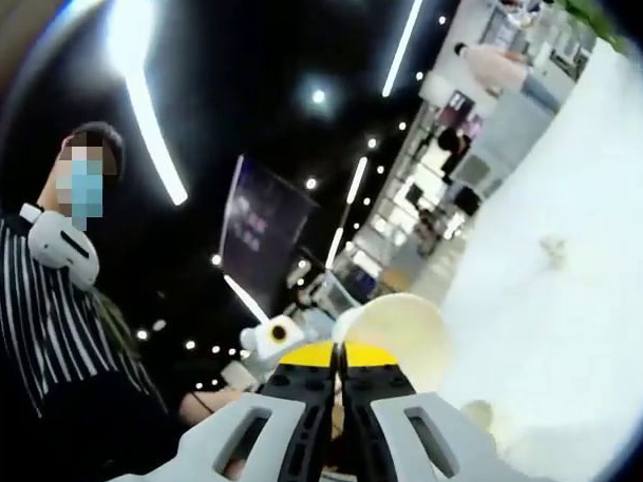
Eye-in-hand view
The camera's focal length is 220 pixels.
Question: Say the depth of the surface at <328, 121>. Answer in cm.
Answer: 310.5 centimetres

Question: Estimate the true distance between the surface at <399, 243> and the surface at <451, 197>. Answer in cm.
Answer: 198.3 centimetres

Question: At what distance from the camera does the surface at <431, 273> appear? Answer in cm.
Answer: 422.1 centimetres

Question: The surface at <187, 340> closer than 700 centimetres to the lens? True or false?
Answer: True

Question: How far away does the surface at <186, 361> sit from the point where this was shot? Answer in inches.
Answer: 155.2 inches

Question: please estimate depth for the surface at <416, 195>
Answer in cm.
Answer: 465.5 centimetres

